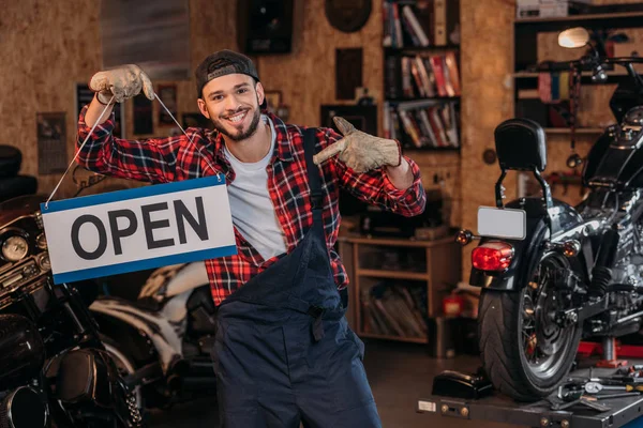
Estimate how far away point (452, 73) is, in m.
7.61
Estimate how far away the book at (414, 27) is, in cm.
775.0
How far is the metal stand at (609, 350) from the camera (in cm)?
509.8
